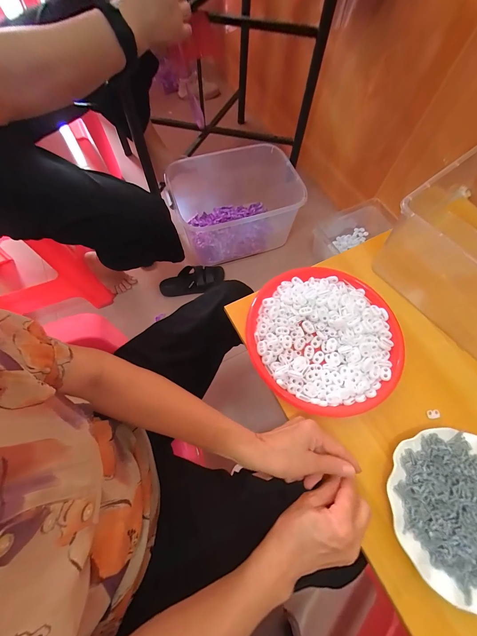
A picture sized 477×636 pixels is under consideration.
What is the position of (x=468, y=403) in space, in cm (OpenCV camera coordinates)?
(36.8, 13.8, 41.8)

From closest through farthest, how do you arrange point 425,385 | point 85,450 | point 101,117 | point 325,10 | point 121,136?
point 85,450 → point 425,385 → point 325,10 → point 101,117 → point 121,136

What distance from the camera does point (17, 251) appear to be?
3.310 ft

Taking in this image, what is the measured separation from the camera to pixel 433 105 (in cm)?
70.3

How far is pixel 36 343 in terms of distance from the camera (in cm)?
25.4

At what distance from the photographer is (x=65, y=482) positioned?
22.8 cm

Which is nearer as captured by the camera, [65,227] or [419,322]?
[419,322]

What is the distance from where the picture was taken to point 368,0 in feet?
2.383

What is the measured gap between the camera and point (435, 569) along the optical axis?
0.301 meters

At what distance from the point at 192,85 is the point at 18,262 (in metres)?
1.201

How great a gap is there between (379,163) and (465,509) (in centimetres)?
115.9

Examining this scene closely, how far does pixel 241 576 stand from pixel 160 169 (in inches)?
53.80

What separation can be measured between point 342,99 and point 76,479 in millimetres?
1304

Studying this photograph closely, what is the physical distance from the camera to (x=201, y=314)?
0.492 metres

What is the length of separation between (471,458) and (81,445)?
469 millimetres

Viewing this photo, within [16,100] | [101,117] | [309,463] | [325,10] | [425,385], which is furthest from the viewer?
[101,117]

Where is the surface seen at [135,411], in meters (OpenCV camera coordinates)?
(-0.127, 0.116, 0.323)

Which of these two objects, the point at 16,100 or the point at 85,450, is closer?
the point at 85,450

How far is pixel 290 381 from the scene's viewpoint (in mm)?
390

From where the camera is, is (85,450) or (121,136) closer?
(85,450)

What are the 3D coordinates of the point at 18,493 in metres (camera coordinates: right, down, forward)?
(-0.163, 0.130, 0.194)

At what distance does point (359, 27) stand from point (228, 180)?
0.597 m

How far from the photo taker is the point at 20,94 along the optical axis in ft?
1.098
